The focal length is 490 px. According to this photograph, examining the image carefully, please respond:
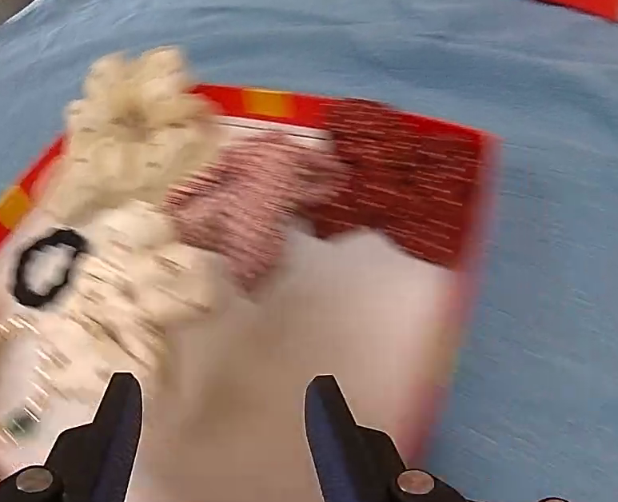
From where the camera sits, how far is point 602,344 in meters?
0.20

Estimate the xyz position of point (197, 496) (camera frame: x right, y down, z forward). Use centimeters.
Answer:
(-4.3, 10.1, 18.1)

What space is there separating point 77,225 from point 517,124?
285 millimetres

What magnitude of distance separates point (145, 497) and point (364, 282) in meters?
0.14

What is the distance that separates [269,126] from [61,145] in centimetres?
14.2

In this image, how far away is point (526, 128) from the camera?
286 millimetres

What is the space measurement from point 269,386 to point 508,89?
0.25m

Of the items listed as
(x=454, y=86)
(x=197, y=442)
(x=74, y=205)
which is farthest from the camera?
(x=454, y=86)

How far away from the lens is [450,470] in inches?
7.14

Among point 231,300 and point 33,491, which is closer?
point 33,491

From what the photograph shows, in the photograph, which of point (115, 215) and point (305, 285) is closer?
point (115, 215)

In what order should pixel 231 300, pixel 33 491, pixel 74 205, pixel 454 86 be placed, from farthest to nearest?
pixel 454 86 > pixel 74 205 > pixel 231 300 > pixel 33 491

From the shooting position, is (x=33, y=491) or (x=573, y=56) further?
(x=573, y=56)

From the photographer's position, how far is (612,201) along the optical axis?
246 millimetres

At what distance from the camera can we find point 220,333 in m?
0.22

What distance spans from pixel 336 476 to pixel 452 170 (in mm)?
179

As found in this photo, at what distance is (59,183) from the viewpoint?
0.27 meters

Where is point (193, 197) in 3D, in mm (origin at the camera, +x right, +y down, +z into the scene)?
(-57, -27, 241)

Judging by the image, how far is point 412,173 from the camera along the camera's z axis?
0.764ft

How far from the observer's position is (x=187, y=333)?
0.740 ft

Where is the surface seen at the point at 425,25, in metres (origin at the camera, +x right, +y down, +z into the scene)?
(0.101, -0.181, 0.365)

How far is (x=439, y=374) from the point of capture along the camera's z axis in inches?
8.18

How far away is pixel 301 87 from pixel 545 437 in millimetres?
268
